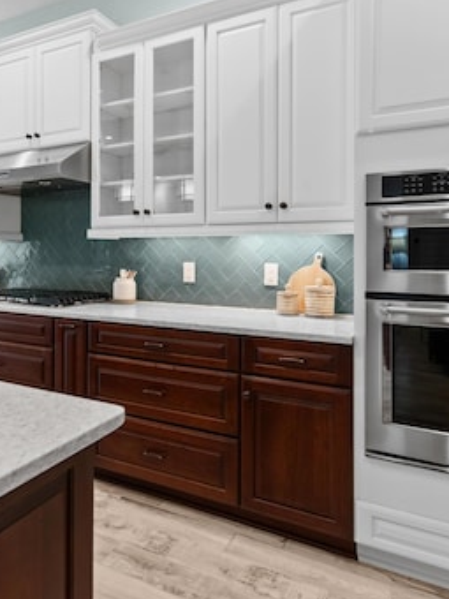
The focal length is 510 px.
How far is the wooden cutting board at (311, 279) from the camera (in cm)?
263.8
